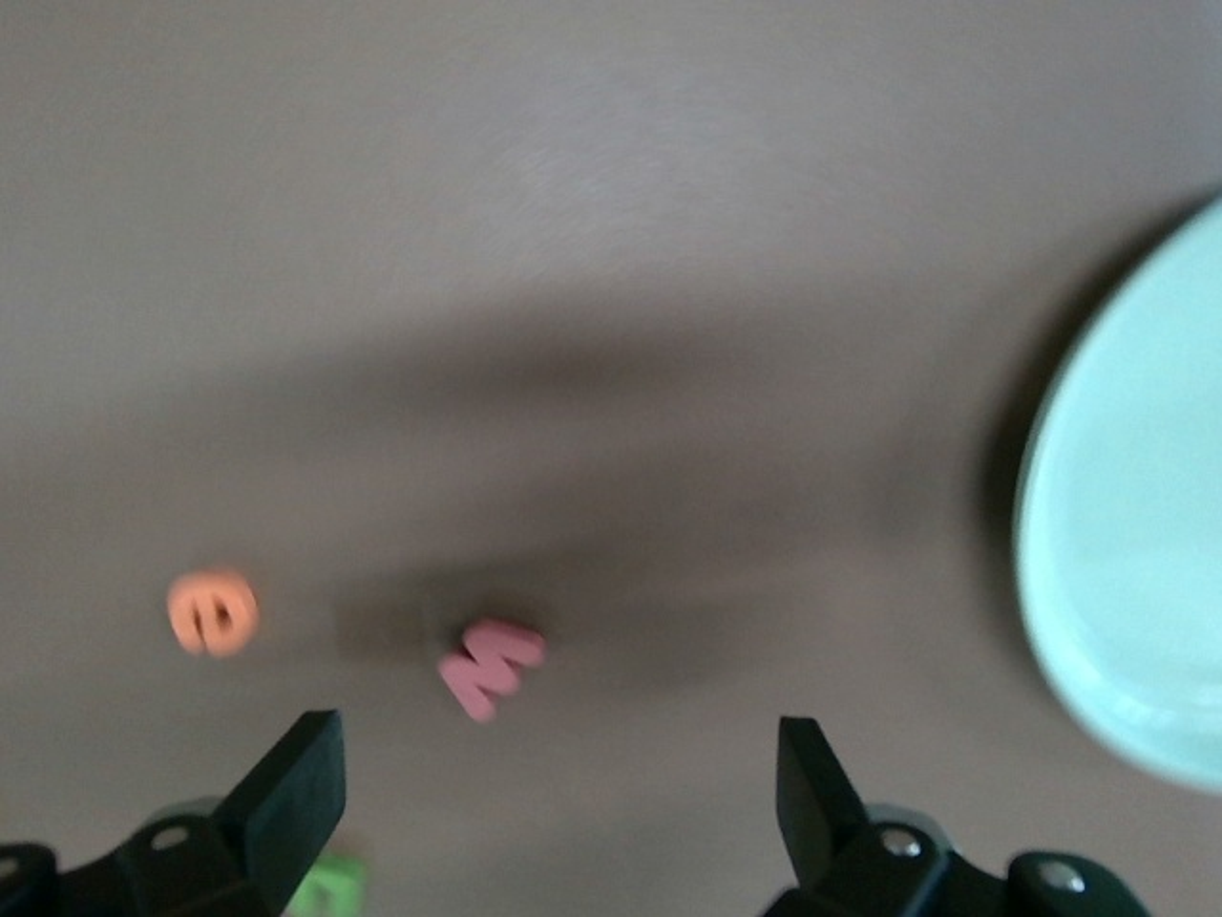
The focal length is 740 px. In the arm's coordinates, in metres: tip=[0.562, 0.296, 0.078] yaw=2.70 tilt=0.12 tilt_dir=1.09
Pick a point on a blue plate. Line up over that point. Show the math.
Blue plate: at (1117, 539)
Going straight down, the gripper lands at: (581, 584)
Gap right in the image: about 0.173 m
Gap up in the image: about 0.015 m
Image right, in the arm's axes = (cos(yaw), sin(yaw)) = (cos(2.70), sin(2.70)) = (-0.904, 0.427)
Image up, in the arm's axes = (-sin(yaw), cos(yaw)) = (-0.427, -0.904)
Move = gap right * image right + gap up * image up = 0.173 * (-0.904, 0.427) + 0.015 * (-0.427, -0.904) = (-0.163, 0.060) m
New position = tip + move = (0.562, 0.296) + (-0.163, 0.060) = (0.399, 0.356) m
Length of the move = sqrt((-0.163)^2 + 0.060^2) = 0.174 m
Lined up before moving (within 0.02 m)? 0.174 >= 0.02, so no
